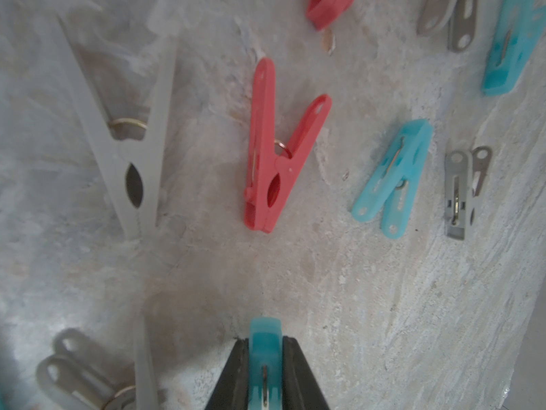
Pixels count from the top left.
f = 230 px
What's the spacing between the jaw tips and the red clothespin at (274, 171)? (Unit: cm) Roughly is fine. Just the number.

7

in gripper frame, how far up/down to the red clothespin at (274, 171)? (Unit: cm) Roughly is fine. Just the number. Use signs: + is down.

-6

